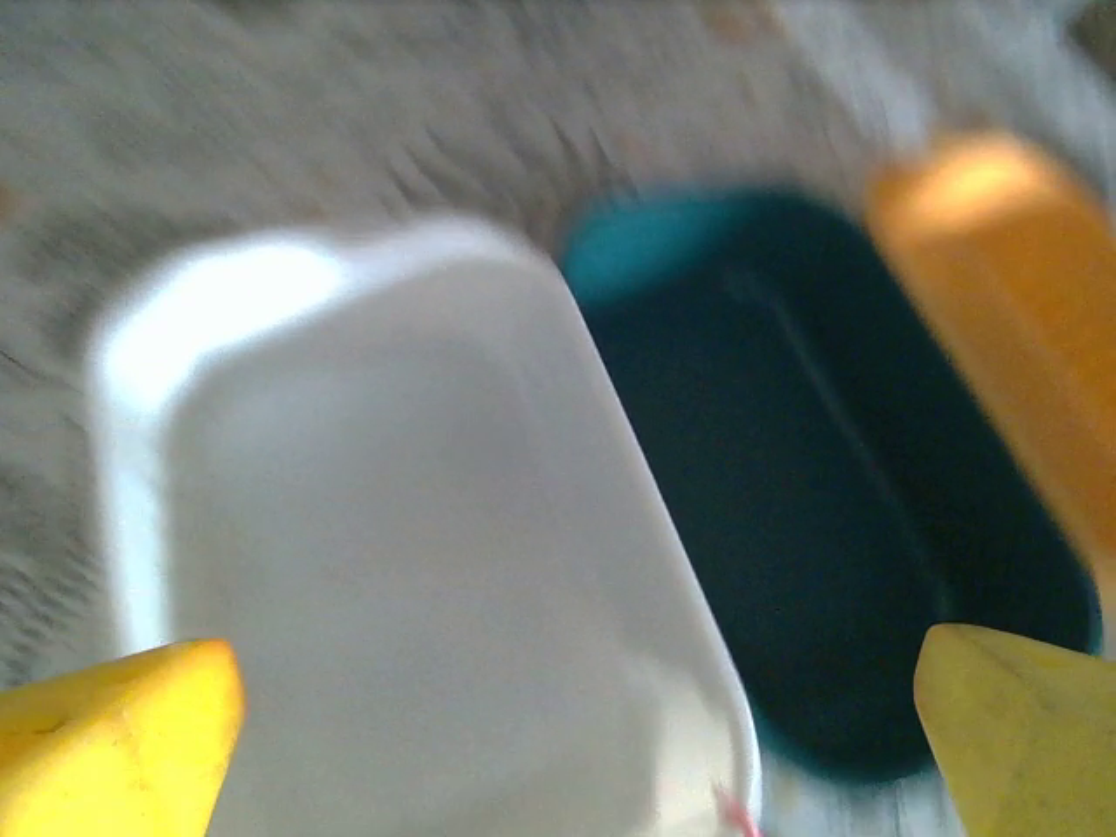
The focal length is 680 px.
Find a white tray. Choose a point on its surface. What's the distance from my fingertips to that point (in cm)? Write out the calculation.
Where the fingertips would meet: pixel (577, 668), depth ≈ 9.4 cm
White tray: pixel (421, 525), depth ≈ 27.1 cm
Ahead = object depth − fingertip depth = 27.1 − 9.4 = 17.7 cm
Right of the fingertips ≈ -5.9 cm
Down from the fingertips ≈ 0.8 cm
Total distance = √(ahead² + right² + down²) = √(17.7² + (-5.9)² + 0.8²) = 18.7 cm
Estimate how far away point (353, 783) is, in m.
0.227
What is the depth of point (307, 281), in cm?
28.8
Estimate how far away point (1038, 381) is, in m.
0.387
